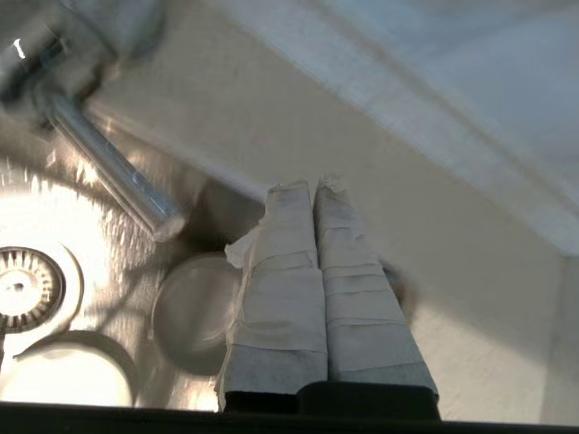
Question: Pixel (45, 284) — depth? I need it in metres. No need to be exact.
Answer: 0.36

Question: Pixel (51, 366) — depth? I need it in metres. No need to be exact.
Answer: 0.35

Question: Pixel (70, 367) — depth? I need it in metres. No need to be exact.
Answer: 0.36

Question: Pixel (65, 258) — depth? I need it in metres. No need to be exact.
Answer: 0.37

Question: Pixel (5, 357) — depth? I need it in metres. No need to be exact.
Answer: 0.34

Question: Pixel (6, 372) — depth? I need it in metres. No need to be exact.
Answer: 0.33

